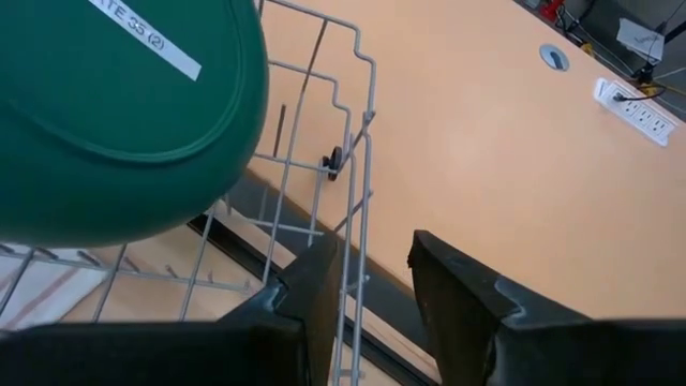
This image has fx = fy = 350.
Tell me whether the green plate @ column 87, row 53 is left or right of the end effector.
left

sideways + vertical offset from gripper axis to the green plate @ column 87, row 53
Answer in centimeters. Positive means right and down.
-11.3, -5.9

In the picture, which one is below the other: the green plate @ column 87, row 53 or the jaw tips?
the jaw tips

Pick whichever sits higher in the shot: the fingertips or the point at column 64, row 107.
the point at column 64, row 107

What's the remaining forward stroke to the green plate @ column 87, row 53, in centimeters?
5.2

